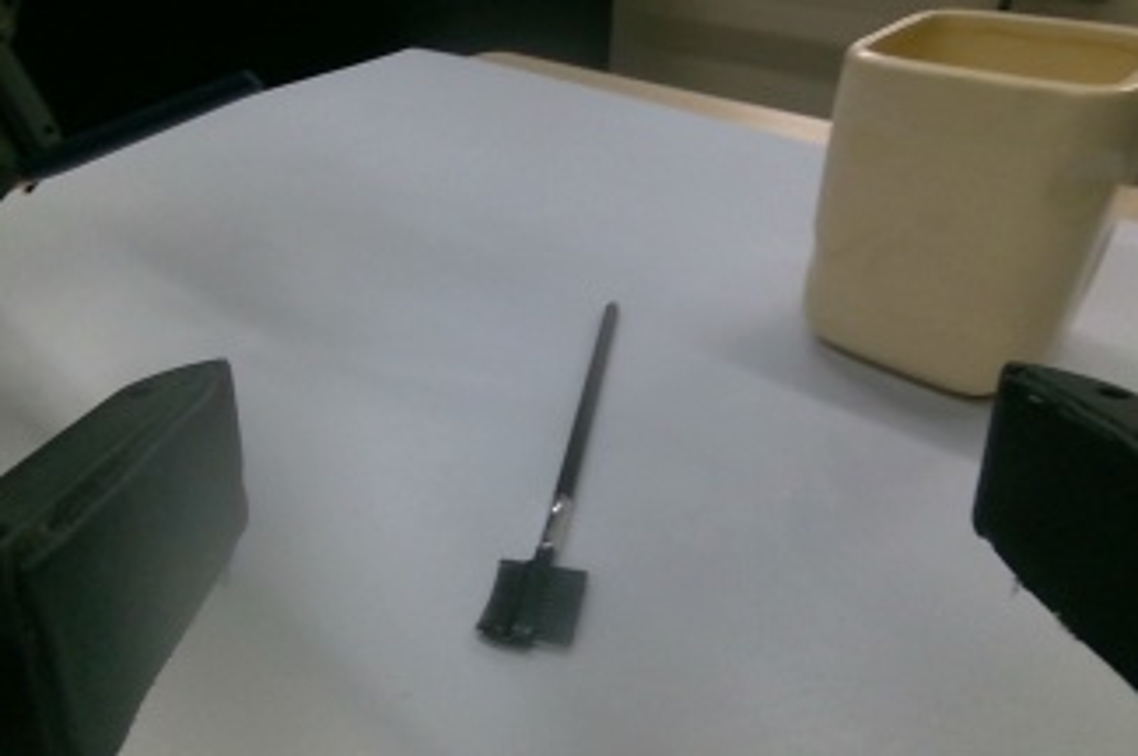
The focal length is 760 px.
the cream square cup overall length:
13.2 cm
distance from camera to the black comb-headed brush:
19.8 cm
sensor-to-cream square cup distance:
21.0 cm
